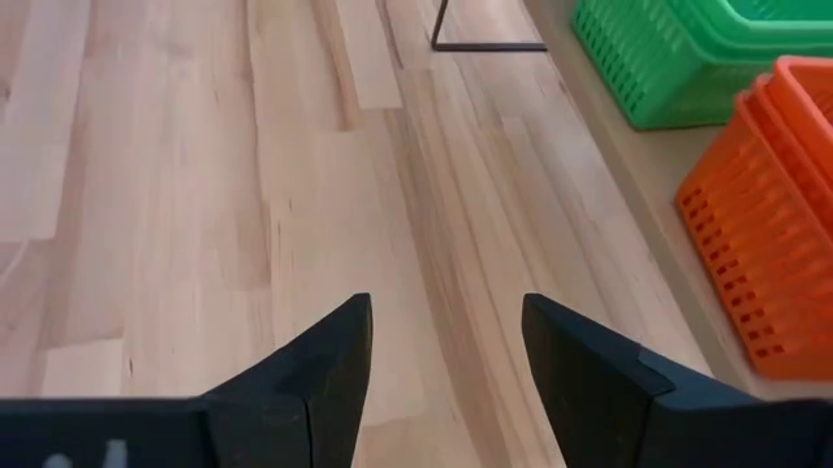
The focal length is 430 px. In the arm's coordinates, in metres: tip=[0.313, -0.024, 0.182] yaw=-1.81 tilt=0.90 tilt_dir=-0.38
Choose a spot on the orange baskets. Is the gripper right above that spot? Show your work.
Orange baskets: pixel (763, 247)
Spot straight below the gripper: (382, 412)
Error right in the image ≈ 0.127 m
Error up in the image ≈ 0.038 m
Image right, in the arm's axes = (cos(yaw), sin(yaw)) = (cos(-1.81), sin(-1.81)) = (-0.237, -0.972)
Image up, in the arm's axes = (-sin(yaw), cos(yaw)) = (0.972, -0.237)
Move = error right × image right + error up × image up = 0.127 × (-0.237, -0.972) + 0.038 × (0.972, -0.237) = (0.007, -0.132) m
Target = tip + move = (0.313, -0.024) + (0.007, -0.132) = (0.320, -0.156) m
Length of the move = √(0.007² + (-0.132)²) = 0.132 m
Lined up (within 0.02 m)? 0.132 ≥ 0.02, so no
